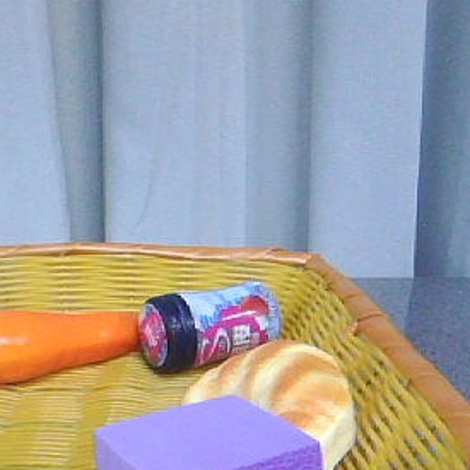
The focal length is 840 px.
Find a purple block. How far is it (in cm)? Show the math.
Location: (224, 453)
Opposite edges: (96, 459), (322, 459)
Apparent size = 322 - 96 = 226 px
Real size ~ 7.7 cm
Depth = focal length * real size / apparent size = 840 * 7.7 / 226 = 28.6 cm
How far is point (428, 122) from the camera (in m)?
0.725
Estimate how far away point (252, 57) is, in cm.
67.3
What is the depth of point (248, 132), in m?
0.695
